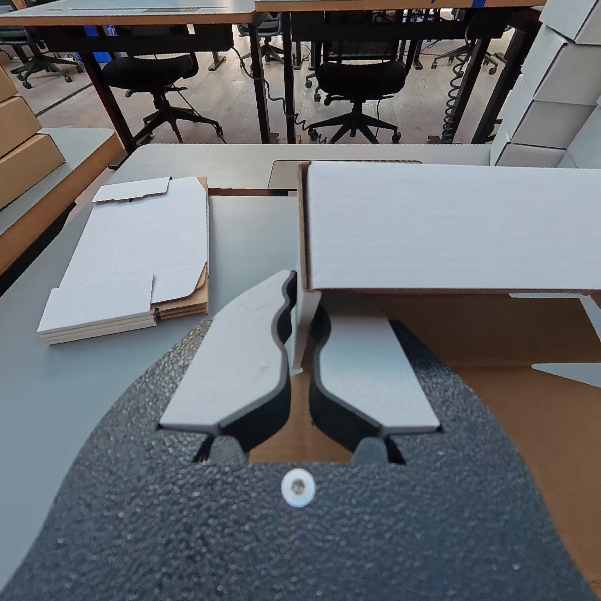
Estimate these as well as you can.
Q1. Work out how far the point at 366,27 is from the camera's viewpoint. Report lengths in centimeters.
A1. 125.2

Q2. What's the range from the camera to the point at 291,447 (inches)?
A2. 8.3

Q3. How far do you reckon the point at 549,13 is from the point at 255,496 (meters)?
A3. 0.569

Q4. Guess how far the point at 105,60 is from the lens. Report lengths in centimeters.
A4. 212.6

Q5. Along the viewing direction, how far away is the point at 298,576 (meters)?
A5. 0.040

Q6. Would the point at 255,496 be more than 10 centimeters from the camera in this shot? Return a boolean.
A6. false

